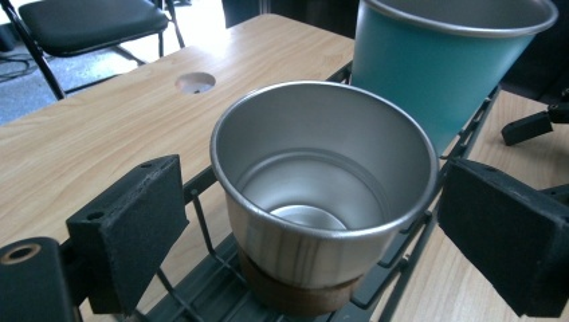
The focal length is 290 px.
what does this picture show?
it shows a gripper's black fingers around a metal cup in a wire rack on a wooden table, with a teal cup just behind.
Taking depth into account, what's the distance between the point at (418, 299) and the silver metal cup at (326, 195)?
About 102 millimetres
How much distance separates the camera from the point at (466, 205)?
About 84 millimetres
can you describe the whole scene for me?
an empty silver metal cup sits in a dark wire rack on a light wooden table, with black gripper fingers on either side of it. behind it in the rack is a teal cup with a silver rim. there's a black folding chair in the background on a speckled floor.
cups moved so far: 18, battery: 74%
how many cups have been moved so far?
18 cups have been moved so far.
